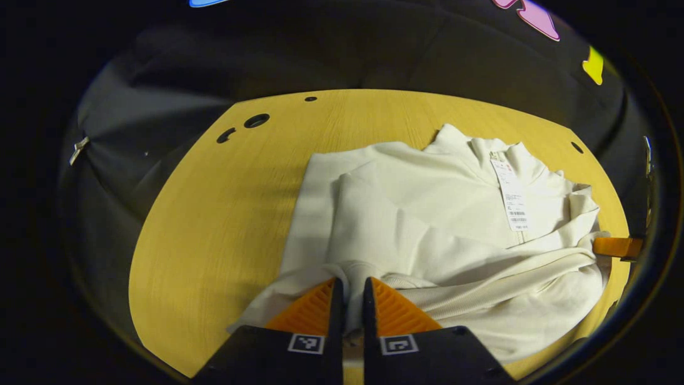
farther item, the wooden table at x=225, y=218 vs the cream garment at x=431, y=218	wooden table
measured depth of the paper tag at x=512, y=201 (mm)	181
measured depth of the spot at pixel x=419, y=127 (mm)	294
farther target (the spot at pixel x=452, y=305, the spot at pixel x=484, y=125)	spot at pixel x=484, y=125
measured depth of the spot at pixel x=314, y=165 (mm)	242
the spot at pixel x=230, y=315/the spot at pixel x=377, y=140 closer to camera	spot at pixel x=230, y=315
